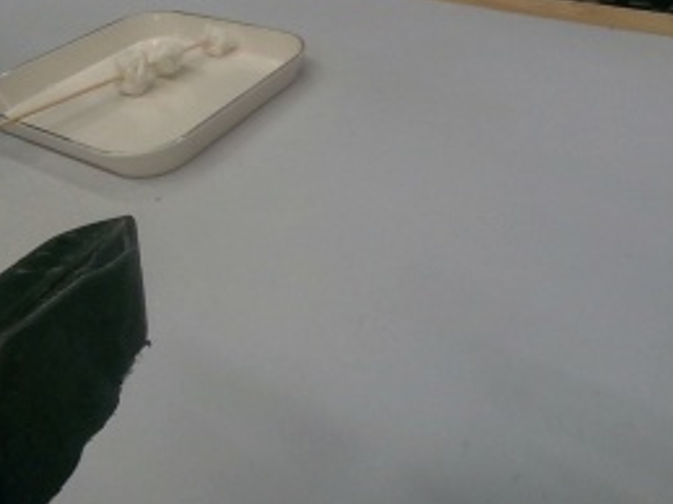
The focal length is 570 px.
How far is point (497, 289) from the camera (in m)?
0.210
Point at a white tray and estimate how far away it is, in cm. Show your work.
Location: (100, 115)
Opposite edges: (39, 143), (283, 31)
Span in the image = √((283 − 39)² + (143 − 31)²) = 268 px
Real span ≈ 15.7 cm
Distance = focal length × real span ÷ span in the image = 570 × 15.7 ÷ 268 = 33.4 cm
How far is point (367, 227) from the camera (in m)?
0.240
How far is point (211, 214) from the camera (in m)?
0.252
